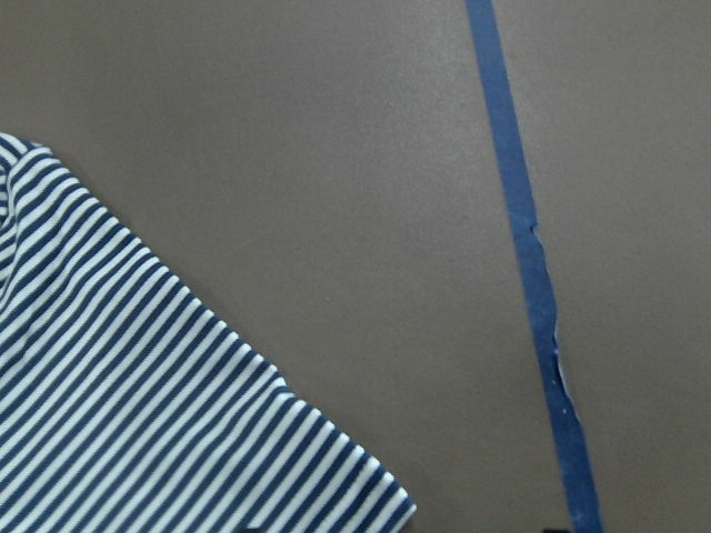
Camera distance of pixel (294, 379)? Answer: Approx. 18.8 centimetres
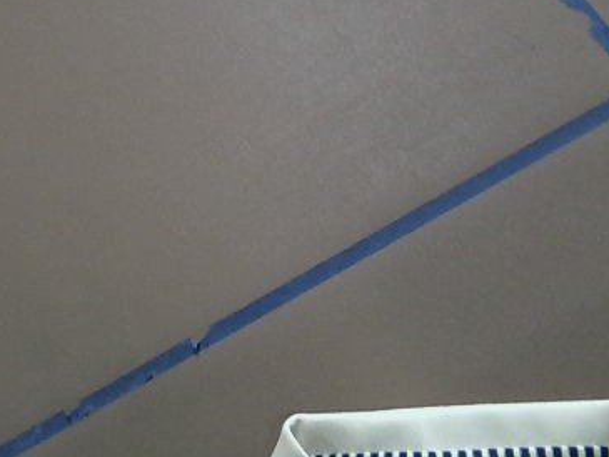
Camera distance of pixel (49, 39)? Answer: Approx. 49.5 centimetres
